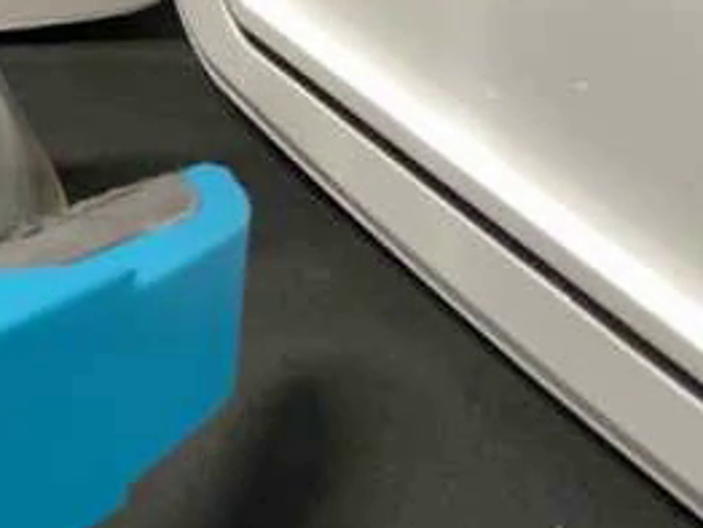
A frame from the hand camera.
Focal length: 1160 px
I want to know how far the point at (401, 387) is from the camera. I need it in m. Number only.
0.232
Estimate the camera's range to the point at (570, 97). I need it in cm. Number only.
19.9
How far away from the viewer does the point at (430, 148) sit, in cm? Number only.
22.4
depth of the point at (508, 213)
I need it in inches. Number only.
8.3
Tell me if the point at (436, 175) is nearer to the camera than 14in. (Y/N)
Y
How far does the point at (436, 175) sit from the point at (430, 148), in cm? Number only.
0.8
